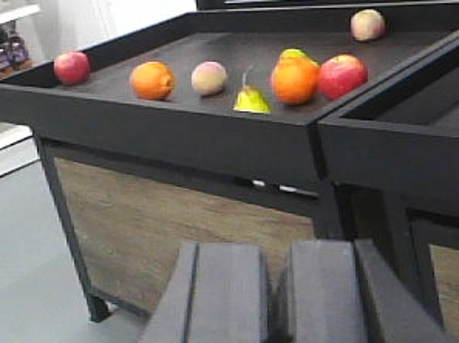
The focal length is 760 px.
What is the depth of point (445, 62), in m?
1.34
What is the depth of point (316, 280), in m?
0.11
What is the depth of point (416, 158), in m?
1.04
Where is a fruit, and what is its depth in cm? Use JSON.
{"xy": [153, 81], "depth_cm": 166.7}
